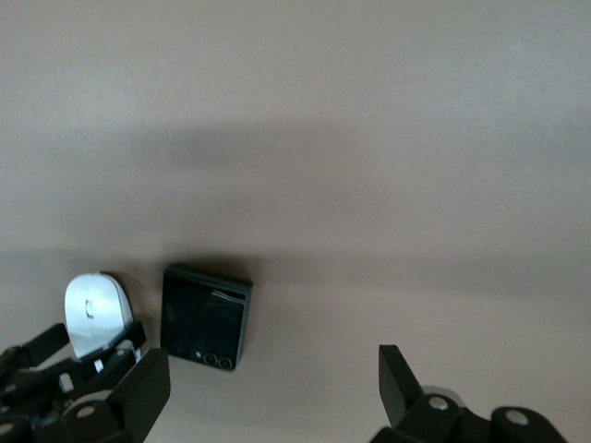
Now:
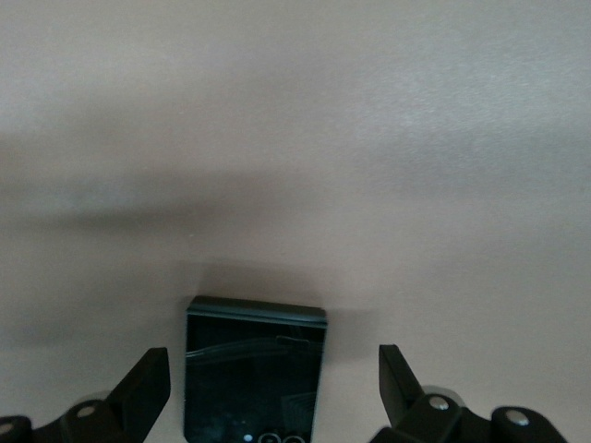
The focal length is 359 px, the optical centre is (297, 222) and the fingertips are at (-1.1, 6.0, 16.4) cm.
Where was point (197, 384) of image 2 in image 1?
[167, 316]
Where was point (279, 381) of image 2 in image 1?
[217, 322]
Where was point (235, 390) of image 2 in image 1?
[190, 324]
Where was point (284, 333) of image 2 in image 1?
[223, 294]
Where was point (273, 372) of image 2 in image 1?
[214, 316]
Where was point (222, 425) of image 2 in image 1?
[182, 343]
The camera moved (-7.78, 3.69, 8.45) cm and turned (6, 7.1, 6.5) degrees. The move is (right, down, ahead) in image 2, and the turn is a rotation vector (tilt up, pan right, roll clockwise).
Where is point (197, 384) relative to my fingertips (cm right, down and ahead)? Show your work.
In image 1: (167, 316)
Lens distortion: small
With the camera's turn undone = (167, 316) rotated by (-6, -7.1, -6.5) degrees = (123, 382)
Parallax in x = 123 − 197 = -74 px
Pixels from centre = 123 − 297 = -174 px
Depth = (focal length × move right − pixels from centre × move ahead) / parallax = (359 × (-7.78) − (-174) × 8.45) / (-74) = (-2793.02 − (-1470.3)) / (-74) = -1322.72 / (-74) = 17.9 cm
Right of the camera = (x − centre x) × depth / focal length = (197 − 297) × 17.9 / 359 = -5.0 cm
Down from the camera = (y − centre y) × depth / focal length = (384 − 222) × 17.9 / 359 = 8.1 cm
Offset = (right, down, depth) − fingertips = (-5.0, 8.1, 17.9) − (-1.1, 6.0, 16.4) = (-3.9, 2.1, 1.5) cm
Is that point where the fingertips would close? no
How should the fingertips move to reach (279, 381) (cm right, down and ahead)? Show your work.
In image 1: (217, 322)
Lens distortion: small
With the camera's turn undone = (217, 322) rotated by (-6, -7.1, -6.5) degrees = (180, 380)
Parallax in x = 180 − 279 = -99 px
Pixels from centre = 180 − 297 = -117 px
Depth = (focal length × move right − pixels from centre × move ahead) / parallax = (359 × (-7.78) − (-117) × 8.45) / (-99) = (-2793.02 − (-988.65)) / (-99) = -1804.37 / (-99) = 18.2 cm
Right of the camera = (x − centre x) × depth / focal length = (279 − 297) × 18.2 / 359 = -0.9 cm
Down from the camera = (y − centre y) × depth / focal length = (381 − 222) × 18.2 / 359 = 8.1 cm
Offset = (right, down, depth) − fingertips = (-0.9, 8.1, 18.2) − (-1.1, 6.0, 16.4) = (0.2, 2.1, 1.8) cm
Is that point where the fingertips would close? no
